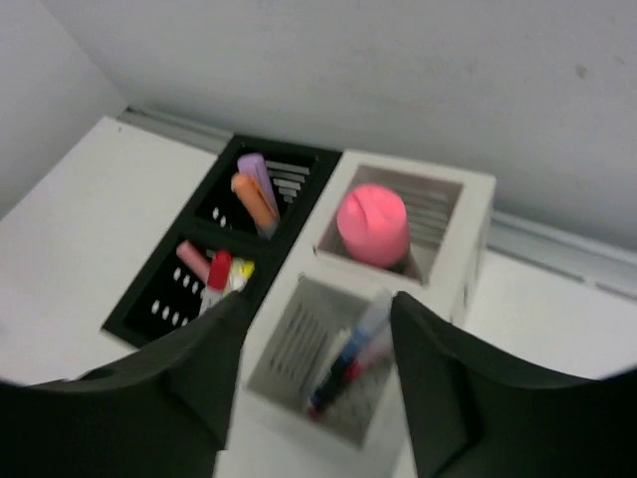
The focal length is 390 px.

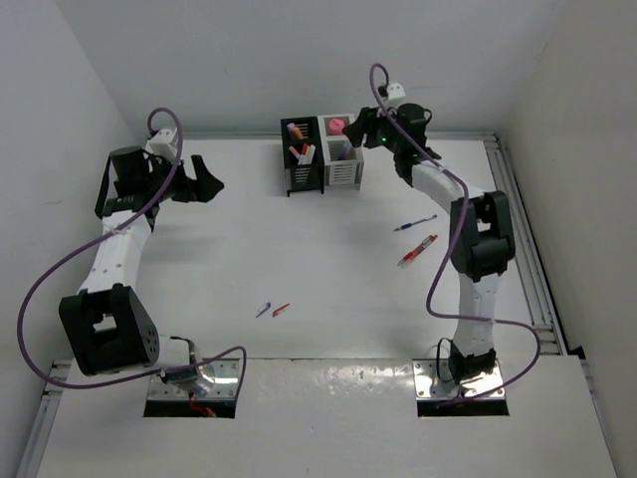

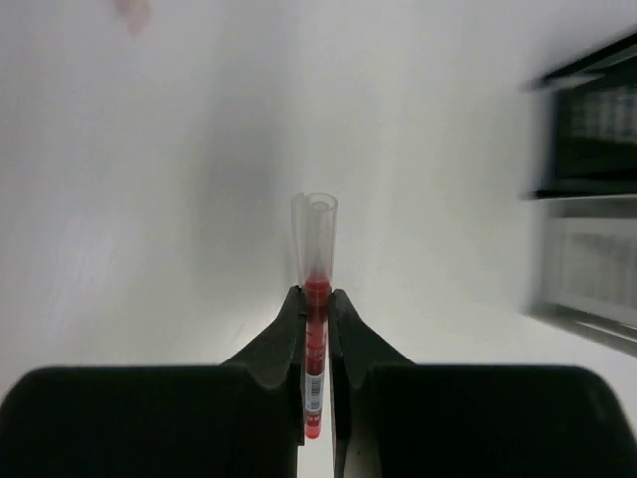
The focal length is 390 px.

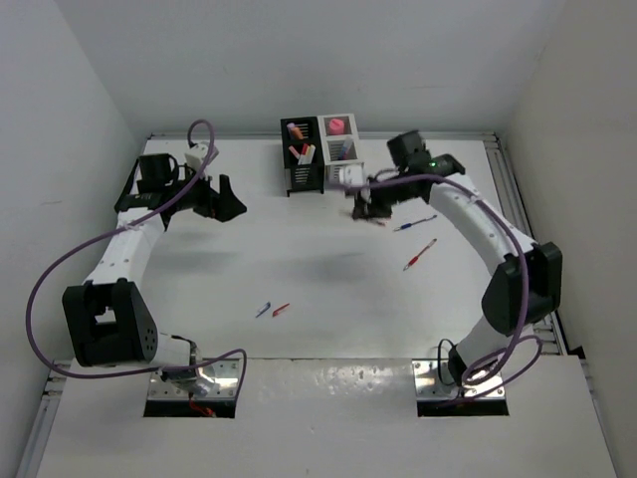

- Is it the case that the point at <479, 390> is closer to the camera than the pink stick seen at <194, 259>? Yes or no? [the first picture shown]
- Yes
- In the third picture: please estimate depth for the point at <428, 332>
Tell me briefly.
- The scene depth at the point at <428, 332> is 0.362 m.
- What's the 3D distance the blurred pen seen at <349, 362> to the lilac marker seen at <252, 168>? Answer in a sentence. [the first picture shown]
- The real-world distance between the blurred pen seen at <349, 362> and the lilac marker seen at <252, 168> is approximately 0.168 m.
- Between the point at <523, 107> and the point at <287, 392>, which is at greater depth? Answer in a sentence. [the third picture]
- Of the point at <523, 107> and the point at <287, 392>, the camera is farther from the point at <523, 107>.
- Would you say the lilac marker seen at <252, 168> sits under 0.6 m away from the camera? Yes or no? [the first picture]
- Yes
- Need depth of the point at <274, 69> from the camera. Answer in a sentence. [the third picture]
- The distance from the camera to the point at <274, 69> is 0.330 m.
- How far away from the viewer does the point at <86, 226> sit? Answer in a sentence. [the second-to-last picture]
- In camera coordinates, the point at <86, 226> has a depth of 0.307 m.
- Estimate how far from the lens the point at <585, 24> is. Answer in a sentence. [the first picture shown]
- The estimated depth of the point at <585, 24> from the camera is 0.238 m.
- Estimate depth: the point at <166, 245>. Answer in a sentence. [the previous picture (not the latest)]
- The z-distance from the camera to the point at <166, 245> is 0.319 m.
